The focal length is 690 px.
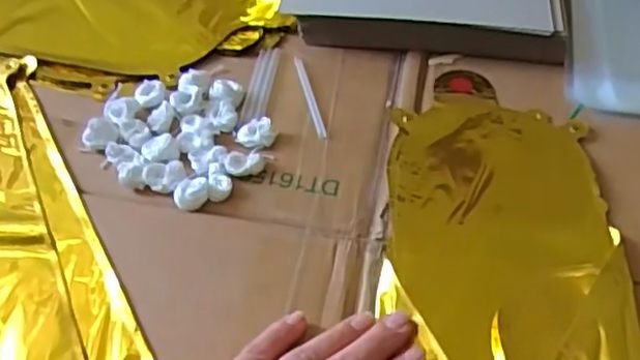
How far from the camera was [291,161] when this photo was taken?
1.461 feet

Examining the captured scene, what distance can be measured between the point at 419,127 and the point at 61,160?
23.7 centimetres

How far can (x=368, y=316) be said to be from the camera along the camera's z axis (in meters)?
0.362

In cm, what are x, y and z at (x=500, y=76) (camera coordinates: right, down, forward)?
(12.9, -7.4, 49.1)

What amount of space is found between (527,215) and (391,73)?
15.4cm

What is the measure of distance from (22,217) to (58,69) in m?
0.143

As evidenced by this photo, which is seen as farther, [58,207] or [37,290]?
[58,207]

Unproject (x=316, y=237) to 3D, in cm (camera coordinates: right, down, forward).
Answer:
(-0.2, 3.4, 40.6)

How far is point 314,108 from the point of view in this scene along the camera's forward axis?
1.567 ft

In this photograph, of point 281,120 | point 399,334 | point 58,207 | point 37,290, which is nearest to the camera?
point 399,334

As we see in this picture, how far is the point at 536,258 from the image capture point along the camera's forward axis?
1.266ft

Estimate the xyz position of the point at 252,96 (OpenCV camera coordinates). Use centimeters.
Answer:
(-4.8, -5.9, 48.2)

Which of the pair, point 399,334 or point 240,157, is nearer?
point 399,334

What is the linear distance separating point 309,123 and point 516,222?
152 millimetres

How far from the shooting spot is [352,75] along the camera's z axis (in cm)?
50.3

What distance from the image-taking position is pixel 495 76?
493mm

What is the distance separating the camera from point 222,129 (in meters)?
0.458

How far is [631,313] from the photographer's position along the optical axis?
359 millimetres

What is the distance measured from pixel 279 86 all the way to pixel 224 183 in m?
0.101

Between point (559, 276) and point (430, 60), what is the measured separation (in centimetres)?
20.0

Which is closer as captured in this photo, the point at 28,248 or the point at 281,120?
the point at 28,248

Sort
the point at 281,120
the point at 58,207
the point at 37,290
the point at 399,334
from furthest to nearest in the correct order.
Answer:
1. the point at 281,120
2. the point at 58,207
3. the point at 37,290
4. the point at 399,334

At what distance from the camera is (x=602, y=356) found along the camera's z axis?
0.344 metres
